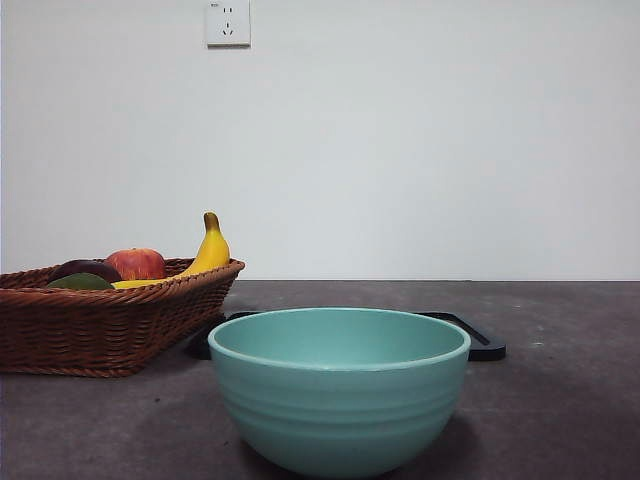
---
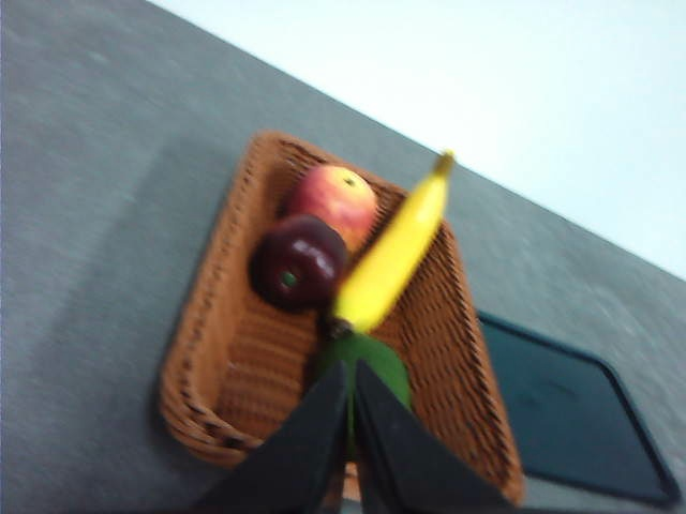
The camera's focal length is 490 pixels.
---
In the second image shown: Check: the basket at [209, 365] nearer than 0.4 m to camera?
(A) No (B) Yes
B
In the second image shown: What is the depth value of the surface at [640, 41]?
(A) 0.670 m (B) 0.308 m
A
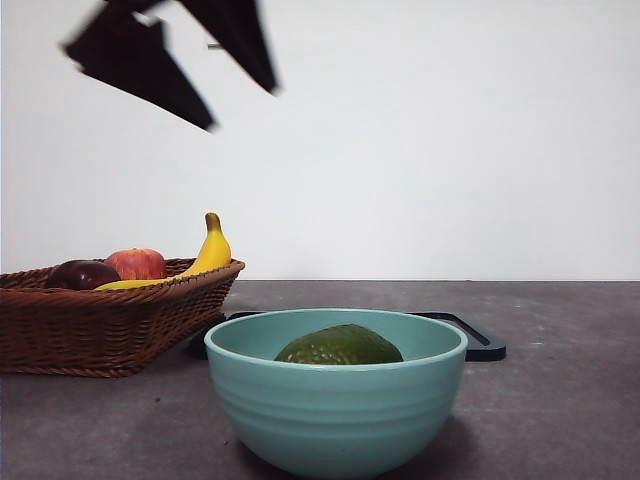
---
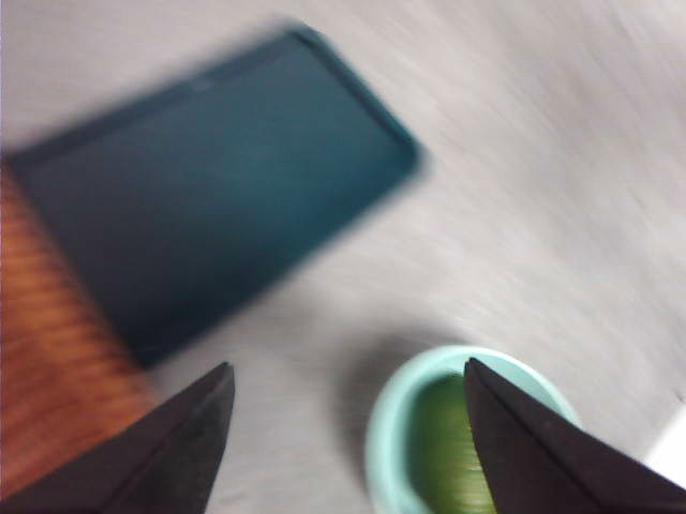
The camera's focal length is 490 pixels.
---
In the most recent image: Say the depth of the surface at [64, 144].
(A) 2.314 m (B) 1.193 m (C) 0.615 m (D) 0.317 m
D
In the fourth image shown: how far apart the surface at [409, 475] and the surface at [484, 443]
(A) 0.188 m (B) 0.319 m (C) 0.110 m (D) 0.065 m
A
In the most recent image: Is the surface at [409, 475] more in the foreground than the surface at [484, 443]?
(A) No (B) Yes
A
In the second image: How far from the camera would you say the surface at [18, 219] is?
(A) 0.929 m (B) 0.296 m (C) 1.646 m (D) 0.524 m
B
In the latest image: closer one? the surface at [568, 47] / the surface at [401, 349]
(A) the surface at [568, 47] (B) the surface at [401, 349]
B
